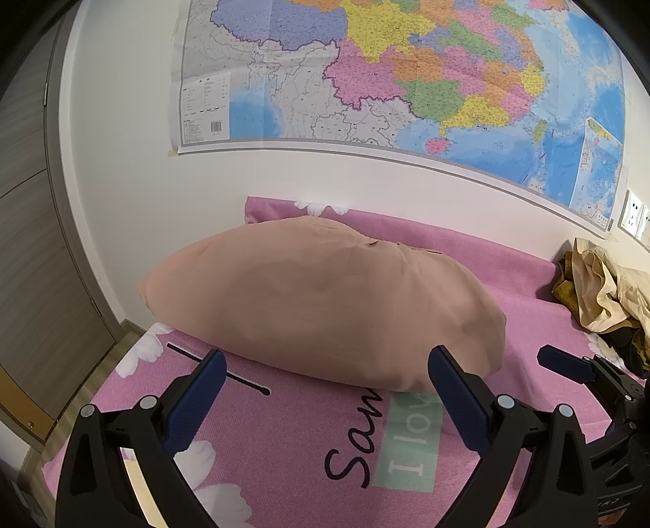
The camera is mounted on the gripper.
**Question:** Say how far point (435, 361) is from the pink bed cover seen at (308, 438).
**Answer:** 0.122 meters

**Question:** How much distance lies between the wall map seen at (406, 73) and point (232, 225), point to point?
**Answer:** 0.422 meters

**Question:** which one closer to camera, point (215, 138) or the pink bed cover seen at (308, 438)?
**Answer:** The pink bed cover seen at (308, 438)

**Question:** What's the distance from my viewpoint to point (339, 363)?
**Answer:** 0.198 meters

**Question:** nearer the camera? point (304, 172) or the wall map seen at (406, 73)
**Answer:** The wall map seen at (406, 73)

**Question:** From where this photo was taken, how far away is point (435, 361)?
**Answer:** 0.098 meters

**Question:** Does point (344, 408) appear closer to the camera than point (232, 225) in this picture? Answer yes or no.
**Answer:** Yes

